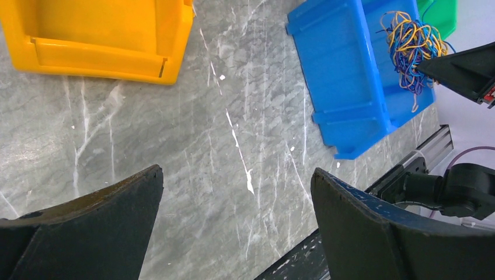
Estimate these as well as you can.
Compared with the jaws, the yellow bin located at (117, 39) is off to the left.
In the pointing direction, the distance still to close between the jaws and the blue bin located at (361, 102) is 15.8 centimetres.
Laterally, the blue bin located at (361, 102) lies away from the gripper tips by 14.9 centimetres right.
